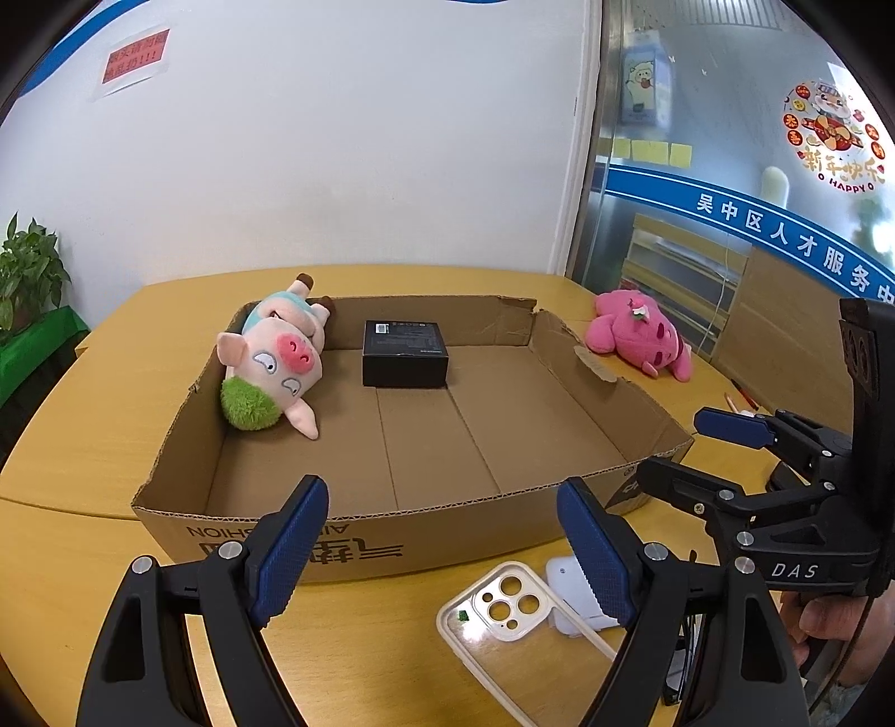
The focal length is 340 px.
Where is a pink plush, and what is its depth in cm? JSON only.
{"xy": [643, 332], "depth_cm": 51.5}
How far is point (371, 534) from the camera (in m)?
0.175
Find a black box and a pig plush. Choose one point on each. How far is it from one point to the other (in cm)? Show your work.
Black box: pixel (405, 353), depth ≈ 38.6 cm
Pig plush: pixel (274, 364), depth ≈ 28.4 cm
Gap across the image ≈ 11.1 cm
Depth gap = 38.6 − 28.4 = 10.2 cm
Straight-line distance = √(gap across the image² + depth gap²) = √(11.1² + 10.2²) = 15.1 cm
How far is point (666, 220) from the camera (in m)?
0.736
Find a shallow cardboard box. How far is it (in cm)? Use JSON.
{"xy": [347, 537], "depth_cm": 17.1}
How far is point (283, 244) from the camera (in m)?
0.791
